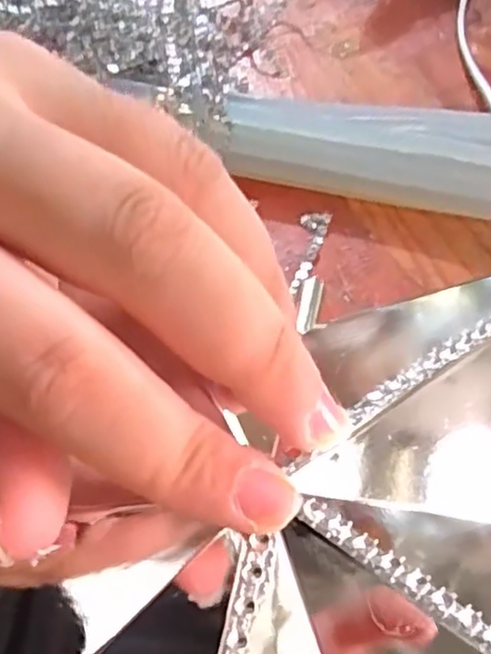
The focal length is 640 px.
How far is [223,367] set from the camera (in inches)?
4.02

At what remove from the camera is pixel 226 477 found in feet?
0.331

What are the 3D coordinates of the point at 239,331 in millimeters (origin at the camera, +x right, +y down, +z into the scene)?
(-1, 2, 101)

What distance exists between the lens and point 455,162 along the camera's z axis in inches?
11.42

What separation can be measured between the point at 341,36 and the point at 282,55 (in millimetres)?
39

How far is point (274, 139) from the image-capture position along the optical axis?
0.963 feet

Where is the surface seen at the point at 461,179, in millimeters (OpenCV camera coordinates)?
(92, -59, 292)

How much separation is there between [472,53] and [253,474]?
0.334 meters

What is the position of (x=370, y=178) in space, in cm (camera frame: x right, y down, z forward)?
(5.4, -6.1, 29.5)

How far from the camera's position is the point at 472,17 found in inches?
15.13

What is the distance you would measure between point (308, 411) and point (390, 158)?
206 mm

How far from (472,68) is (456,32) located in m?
0.027

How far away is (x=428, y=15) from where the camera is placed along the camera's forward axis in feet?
1.254

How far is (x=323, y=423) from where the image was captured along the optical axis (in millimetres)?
115

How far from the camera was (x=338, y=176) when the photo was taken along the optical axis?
29.6 centimetres

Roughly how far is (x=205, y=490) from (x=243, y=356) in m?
0.022

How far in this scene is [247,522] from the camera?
0.103 meters
